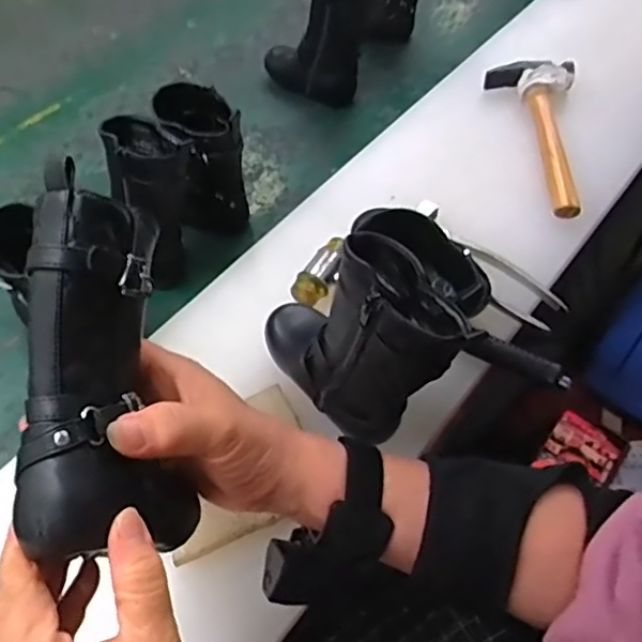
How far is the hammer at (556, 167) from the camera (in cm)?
67.6
